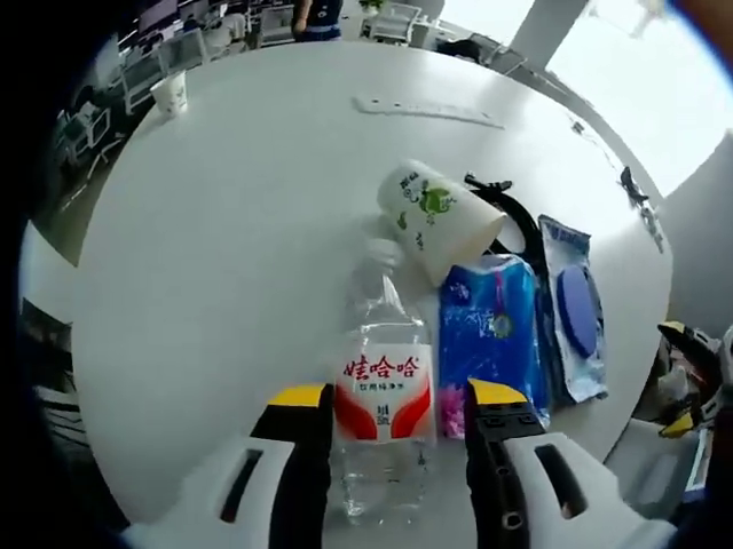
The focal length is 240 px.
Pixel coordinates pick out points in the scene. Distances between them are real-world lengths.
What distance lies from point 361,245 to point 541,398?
0.647 ft

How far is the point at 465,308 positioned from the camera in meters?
0.178

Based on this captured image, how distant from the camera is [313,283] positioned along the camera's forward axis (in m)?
0.169

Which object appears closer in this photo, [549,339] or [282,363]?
[282,363]

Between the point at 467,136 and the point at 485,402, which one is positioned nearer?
the point at 485,402

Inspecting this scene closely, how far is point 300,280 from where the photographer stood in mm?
168

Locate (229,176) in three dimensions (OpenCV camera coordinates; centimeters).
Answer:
(-16.2, -10.6, 18.8)

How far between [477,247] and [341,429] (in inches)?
5.78

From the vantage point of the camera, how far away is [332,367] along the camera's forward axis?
0.150 m

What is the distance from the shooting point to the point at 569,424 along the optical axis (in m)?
0.167

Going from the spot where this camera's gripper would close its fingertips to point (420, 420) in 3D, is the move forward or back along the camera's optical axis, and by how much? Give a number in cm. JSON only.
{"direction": "back", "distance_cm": 2.5}

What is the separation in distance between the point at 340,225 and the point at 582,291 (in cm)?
27.3

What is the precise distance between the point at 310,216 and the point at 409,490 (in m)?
0.224

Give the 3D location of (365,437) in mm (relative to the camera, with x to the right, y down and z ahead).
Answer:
(-11, 70, 92)

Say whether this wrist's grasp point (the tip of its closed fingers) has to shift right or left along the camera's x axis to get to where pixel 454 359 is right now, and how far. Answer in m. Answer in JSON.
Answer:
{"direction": "right", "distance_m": 0.048}

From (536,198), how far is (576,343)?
0.678 feet

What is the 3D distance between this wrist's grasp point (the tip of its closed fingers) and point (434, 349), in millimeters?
57

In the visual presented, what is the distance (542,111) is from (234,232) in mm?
965

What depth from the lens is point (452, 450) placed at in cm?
14.3

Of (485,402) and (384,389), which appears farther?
(384,389)

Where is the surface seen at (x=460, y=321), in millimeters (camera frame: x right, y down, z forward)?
(53, 30, 175)

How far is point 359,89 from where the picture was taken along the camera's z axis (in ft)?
1.002

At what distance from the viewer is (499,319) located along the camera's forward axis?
0.553 feet

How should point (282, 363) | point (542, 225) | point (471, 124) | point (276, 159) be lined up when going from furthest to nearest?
point (471, 124) → point (542, 225) → point (276, 159) → point (282, 363)

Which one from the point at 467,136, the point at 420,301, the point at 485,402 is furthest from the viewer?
the point at 467,136

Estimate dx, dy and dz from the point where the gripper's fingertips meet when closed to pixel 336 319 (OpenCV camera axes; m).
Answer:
(-0.035, -0.024, 0.039)

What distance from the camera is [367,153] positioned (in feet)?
0.775
